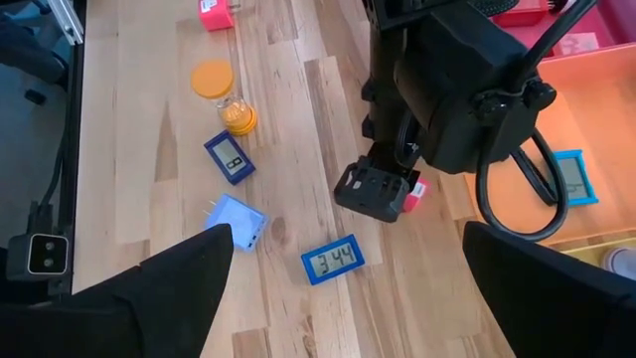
what's the in-plane offset to the blue clock at (332, 260) from the tool tip's line
Roughly is fine. Left: 1 mm, down: 149 mm
Should you shift left or right to be lined up with the orange tray at (588, 120)? Right
For alignment with the orange disc at (213, 75), how should the TCP move across and up or down in its own frame? Roughly is fine. Left: 124 mm, up: 40 mm
The orange tray at (588, 120): how far in front of the fingers, along the direction the hand points? Roughly is fine. 290 mm
What forward advance puts the fingertips level with the orange disc at (213, 75)? Roughly is fine. 248 mm
What advance is still needed to bring the fingertips level with the blue clock at (332, 260)? Roughly is fine. 200 mm
